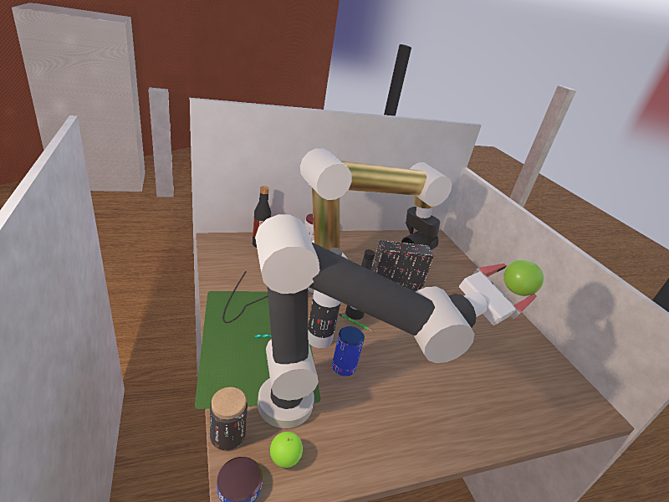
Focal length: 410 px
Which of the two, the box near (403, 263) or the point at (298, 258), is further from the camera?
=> Looks like the box near (403, 263).
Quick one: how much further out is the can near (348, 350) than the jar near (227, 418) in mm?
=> The can near (348, 350) is farther by 220 millimeters.
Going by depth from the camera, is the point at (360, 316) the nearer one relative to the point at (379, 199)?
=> yep
